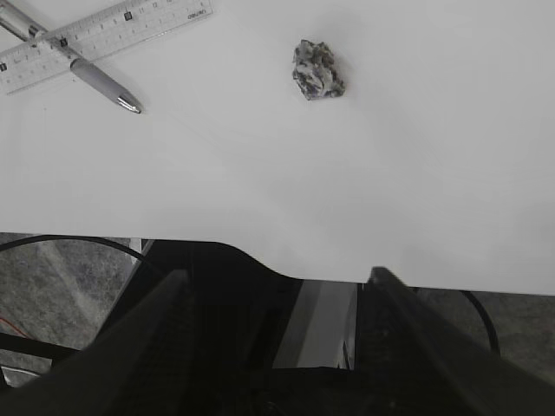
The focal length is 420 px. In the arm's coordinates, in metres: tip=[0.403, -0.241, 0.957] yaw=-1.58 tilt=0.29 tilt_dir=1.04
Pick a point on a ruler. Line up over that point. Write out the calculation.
Ruler: pixel (132, 22)
Where the gripper would land: (334, 159)
Error right in the image ≈ -0.138 m
Error up in the image ≈ 0.087 m
Image right, in the arm's axes = (cos(yaw), sin(yaw)) = (cos(-1.58), sin(-1.58)) = (-0.009, -1.000)
Image up, in the arm's axes = (-sin(yaw), cos(yaw)) = (1.000, -0.009)
Move = error right * image right + error up * image up = -0.138 * (-0.009, -1.000) + 0.087 * (1.000, -0.009) = (0.088, 0.137) m
Goal = tip + move = (0.403, -0.241) + (0.088, 0.137) = (0.491, -0.104) m
Distance to move = sqrt(0.088^2 + 0.137^2) = 0.163 m
Lined up before the move (within 0.02 m)? 0.163 >= 0.02, so no
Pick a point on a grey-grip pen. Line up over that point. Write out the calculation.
Grey-grip pen: pixel (16, 22)
Where the gripper would land: (334, 159)
Error right in the image ≈ -0.226 m
Error up in the image ≈ 0.088 m
Image right, in the arm's axes = (cos(yaw), sin(yaw)) = (cos(-1.58), sin(-1.58)) = (-0.009, -1.000)
Image up, in the arm's axes = (-sin(yaw), cos(yaw)) = (1.000, -0.009)
Move = error right * image right + error up * image up = -0.226 * (-0.009, -1.000) + 0.088 * (1.000, -0.009) = (0.090, 0.225) m
Goal = tip + move = (0.403, -0.241) + (0.090, 0.225) = (0.493, -0.016) m
Distance to move = sqrt(0.090^2 + 0.225^2) = 0.242 m
Lined up before the move (within 0.02 m)? 0.242 >= 0.02, so no
